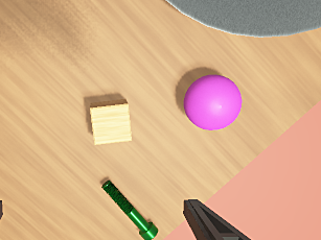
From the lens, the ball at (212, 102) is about 12 in away.
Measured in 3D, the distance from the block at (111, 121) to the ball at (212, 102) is 3 in.
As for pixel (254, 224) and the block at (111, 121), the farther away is pixel (254, 224).
